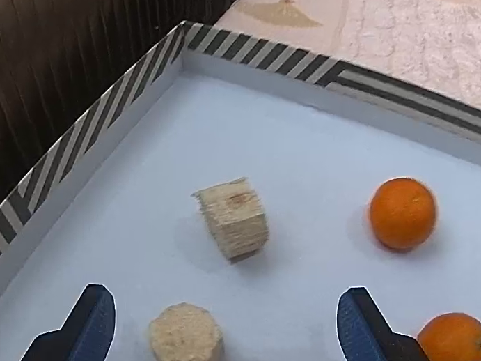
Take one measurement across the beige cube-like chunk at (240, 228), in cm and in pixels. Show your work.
Actual size ≈ 3.2 cm
Edge pixels: (221, 184), (251, 254)
Size in the image = √((251 - 221)² + (254 - 184)²) = 76 px
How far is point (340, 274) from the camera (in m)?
0.178
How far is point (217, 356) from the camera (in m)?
0.151
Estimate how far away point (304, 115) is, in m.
0.243
